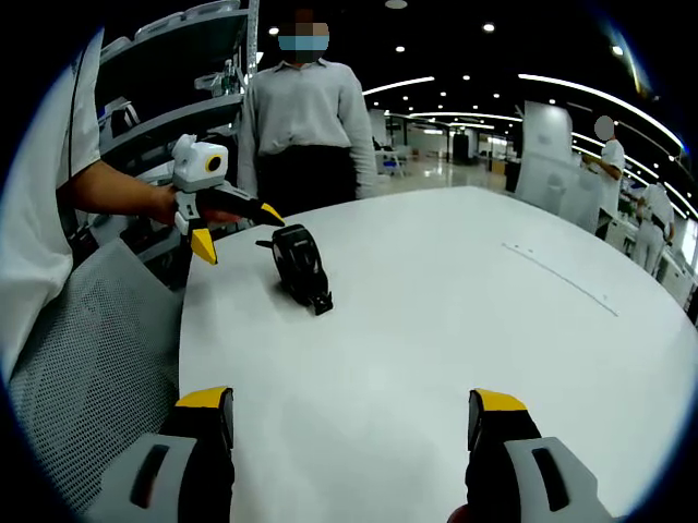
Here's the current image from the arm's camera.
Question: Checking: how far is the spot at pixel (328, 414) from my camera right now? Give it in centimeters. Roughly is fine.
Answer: I'd say 16 cm.

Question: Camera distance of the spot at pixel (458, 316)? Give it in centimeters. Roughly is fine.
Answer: Looks like 24 cm.

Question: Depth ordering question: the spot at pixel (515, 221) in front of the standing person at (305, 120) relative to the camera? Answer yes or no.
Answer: Yes

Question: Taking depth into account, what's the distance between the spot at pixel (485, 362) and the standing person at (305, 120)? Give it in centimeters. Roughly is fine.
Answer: Straight line: 83 cm.

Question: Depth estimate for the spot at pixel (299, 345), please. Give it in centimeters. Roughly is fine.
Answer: Estimated at 23 cm.

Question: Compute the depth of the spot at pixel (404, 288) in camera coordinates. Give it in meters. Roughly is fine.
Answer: Approximately 0.30 m.

